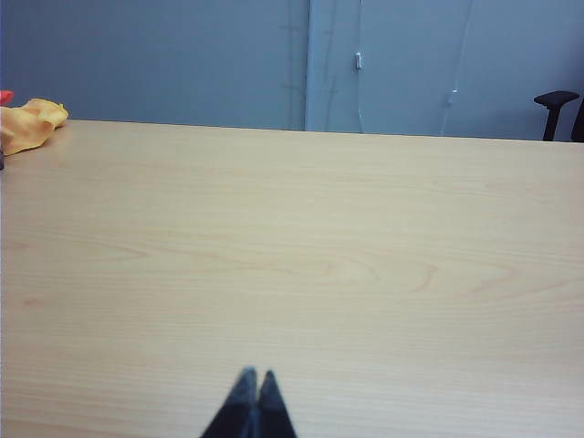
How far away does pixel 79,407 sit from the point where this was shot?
Pixel 79,407 sits about 0.253 metres away.

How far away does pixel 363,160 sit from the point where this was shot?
Pixel 363,160 sits about 0.610 metres away.

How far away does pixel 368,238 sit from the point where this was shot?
Pixel 368,238 sits about 0.425 metres away.

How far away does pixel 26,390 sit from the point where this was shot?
Pixel 26,390 sits about 0.262 metres away.

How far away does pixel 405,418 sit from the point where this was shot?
Pixel 405,418 sits about 0.252 metres away.

